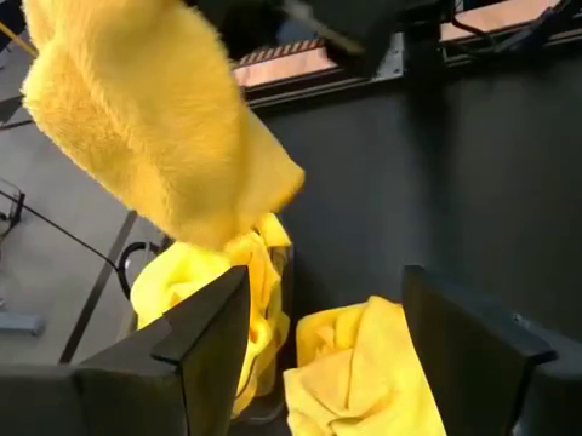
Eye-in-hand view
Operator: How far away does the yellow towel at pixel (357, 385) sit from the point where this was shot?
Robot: About 33.2 centimeters.
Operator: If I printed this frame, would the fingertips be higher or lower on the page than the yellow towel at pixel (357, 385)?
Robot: The fingertips are higher in the frame.
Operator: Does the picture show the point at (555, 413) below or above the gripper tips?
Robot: In the picture, the point at (555, 413) is below the gripper tips.
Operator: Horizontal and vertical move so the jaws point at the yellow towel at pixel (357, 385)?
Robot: 4.4 centimeters right and 18.8 centimeters down, then it's aligned.
